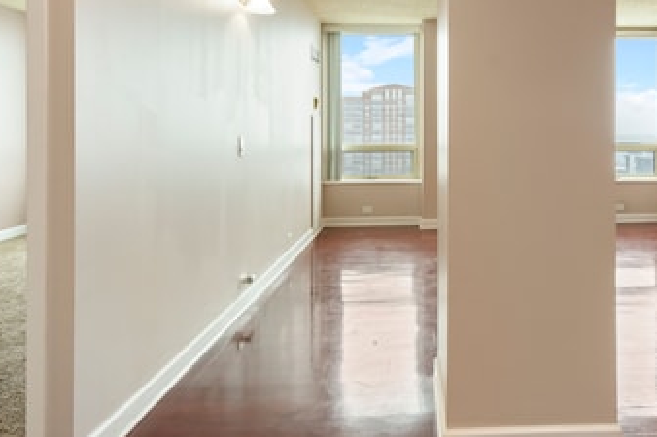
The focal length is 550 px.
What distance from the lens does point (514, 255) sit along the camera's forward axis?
2.00 meters

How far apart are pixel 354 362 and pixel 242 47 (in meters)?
2.14

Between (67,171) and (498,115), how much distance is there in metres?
1.55

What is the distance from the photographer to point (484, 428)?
208cm

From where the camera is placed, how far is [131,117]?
2447 mm

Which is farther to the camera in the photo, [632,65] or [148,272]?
[632,65]

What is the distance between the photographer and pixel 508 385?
2.05m

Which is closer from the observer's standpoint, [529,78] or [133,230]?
[529,78]

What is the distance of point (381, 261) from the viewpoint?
531 cm

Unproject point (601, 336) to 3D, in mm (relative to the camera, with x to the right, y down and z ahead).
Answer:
(1029, 449, 1968)

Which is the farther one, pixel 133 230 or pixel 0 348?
pixel 0 348

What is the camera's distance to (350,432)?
238 centimetres

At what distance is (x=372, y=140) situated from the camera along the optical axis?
291 inches

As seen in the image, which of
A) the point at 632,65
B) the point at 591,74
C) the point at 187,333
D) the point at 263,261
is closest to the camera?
the point at 591,74

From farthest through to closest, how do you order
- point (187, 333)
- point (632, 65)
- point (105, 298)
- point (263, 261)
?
point (632, 65) > point (263, 261) > point (187, 333) > point (105, 298)

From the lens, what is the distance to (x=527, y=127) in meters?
1.91

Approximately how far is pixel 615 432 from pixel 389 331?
1602mm

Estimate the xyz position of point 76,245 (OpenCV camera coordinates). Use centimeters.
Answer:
(-85, 7, 217)

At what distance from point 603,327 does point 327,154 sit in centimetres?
568

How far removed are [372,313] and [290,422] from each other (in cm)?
139

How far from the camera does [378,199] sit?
7.30 m

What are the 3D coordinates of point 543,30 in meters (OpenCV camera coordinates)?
(0.79, -0.70, 1.84)

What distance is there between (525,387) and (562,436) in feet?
0.73
